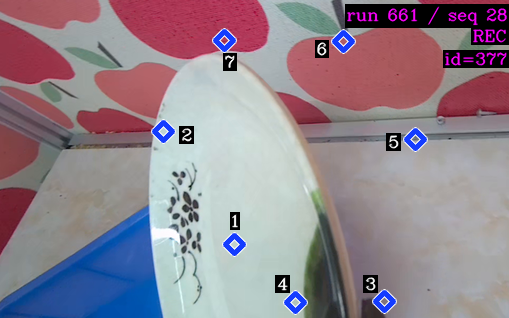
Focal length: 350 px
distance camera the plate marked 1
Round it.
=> 17 cm
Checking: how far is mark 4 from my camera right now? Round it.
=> 13 cm
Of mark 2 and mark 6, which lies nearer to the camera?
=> Mark 2
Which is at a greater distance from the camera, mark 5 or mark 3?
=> Mark 5
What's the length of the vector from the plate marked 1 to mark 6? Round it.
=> 27 cm
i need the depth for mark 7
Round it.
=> 43 cm
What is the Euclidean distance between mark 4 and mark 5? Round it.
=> 32 cm
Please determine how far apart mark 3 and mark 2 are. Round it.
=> 27 cm
